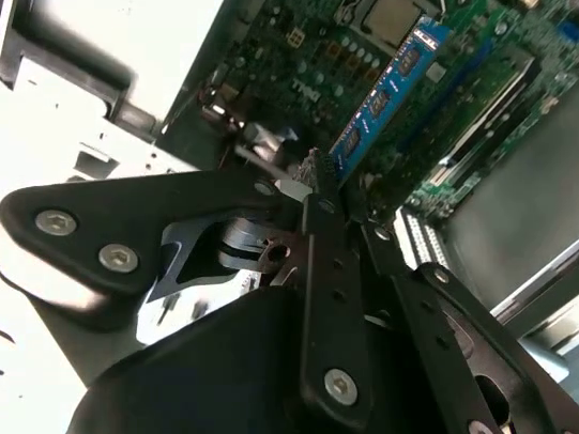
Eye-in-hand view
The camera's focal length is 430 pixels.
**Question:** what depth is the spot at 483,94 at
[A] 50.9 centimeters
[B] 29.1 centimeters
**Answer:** B

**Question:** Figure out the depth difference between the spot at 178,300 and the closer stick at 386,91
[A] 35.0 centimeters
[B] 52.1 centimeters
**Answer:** A

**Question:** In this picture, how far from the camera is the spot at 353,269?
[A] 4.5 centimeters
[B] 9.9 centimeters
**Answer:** B

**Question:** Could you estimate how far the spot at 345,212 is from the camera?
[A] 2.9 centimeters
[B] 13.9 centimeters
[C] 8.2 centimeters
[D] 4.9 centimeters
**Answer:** B

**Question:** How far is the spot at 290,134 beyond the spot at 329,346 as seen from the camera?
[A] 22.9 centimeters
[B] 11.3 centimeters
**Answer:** A

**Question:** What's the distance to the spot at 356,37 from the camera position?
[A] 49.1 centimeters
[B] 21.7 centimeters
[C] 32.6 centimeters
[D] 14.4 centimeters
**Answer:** C

